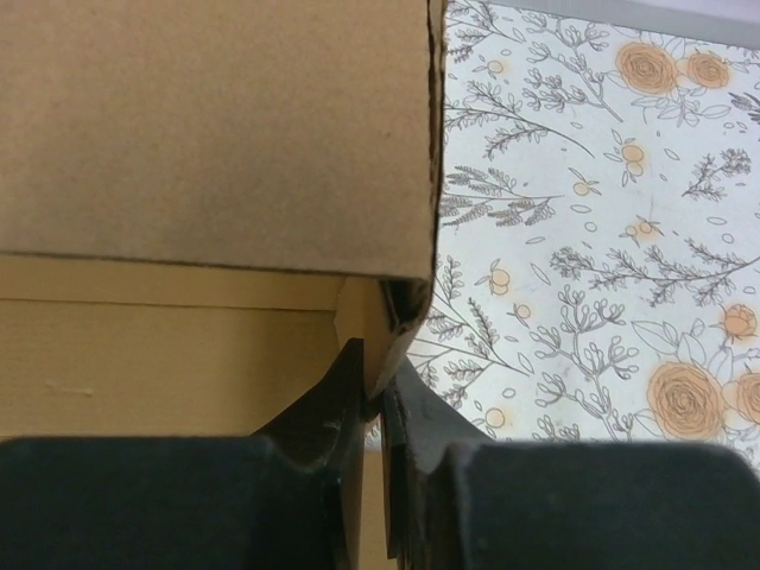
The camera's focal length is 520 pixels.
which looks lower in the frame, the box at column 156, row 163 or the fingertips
the fingertips
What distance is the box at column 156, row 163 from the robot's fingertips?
approx. 95 millimetres
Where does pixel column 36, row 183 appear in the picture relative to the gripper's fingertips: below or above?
above
